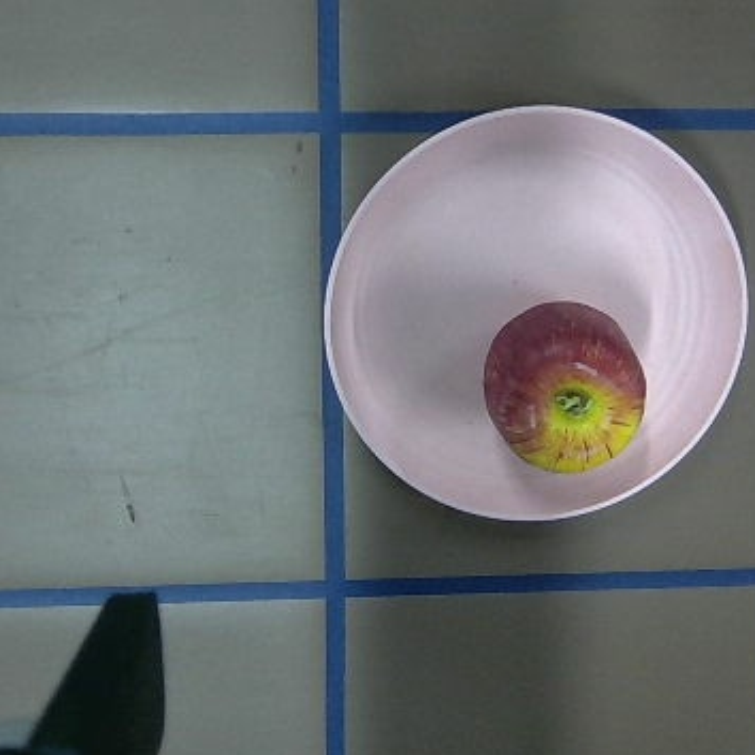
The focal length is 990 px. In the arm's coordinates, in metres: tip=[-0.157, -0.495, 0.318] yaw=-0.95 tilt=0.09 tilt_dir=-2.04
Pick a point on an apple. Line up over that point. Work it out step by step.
Apple: pixel (566, 387)
Going straight down, the gripper lands at: (378, 257)
Error right in the image ≈ 0.078 m
Error up in the image ≈ -0.047 m
Image right, in the arm's axes = (cos(yaw), sin(yaw)) = (cos(-0.95), sin(-0.95)) = (0.582, -0.813)
Image up, in the arm's axes = (-sin(yaw), cos(yaw)) = (0.813, 0.582)
Move = error right × image right + error up × image up = 0.078 × (0.582, -0.813) + (-0.047) × (0.813, 0.582) = (0.007, -0.091) m
New position = tip + move = (-0.157, -0.495) + (0.007, -0.091) = (-0.150, -0.586) m
Distance to move = √(0.007² + (-0.091)²) = 0.091 m
Lined up before moving (within 0.02 m)? 0.091 ≥ 0.02, so no
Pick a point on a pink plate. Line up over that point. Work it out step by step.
Pink plate: pixel (517, 210)
Going straight down, the gripper lands at: (378, 257)
Error right in the image ≈ 0.068 m
Error up in the image ≈ 0.021 m
Image right, in the arm's axes = (cos(yaw), sin(yaw)) = (cos(-0.95), sin(-0.95)) = (0.582, -0.813)
Image up, in the arm's axes = (-sin(yaw), cos(yaw)) = (0.813, 0.582)
Move = error right × image right + error up × image up = 0.068 × (0.582, -0.813) + 0.021 × (0.813, 0.582) = (0.057, -0.043) m
New position = tip + move = (-0.157, -0.495) + (0.057, -0.043) = (-0.100, -0.538) m
Distance to move = √(0.057² + (-0.043)²) = 0.071 m
Lined up before moving (within 0.02 m)? 0.071 ≥ 0.02, so no
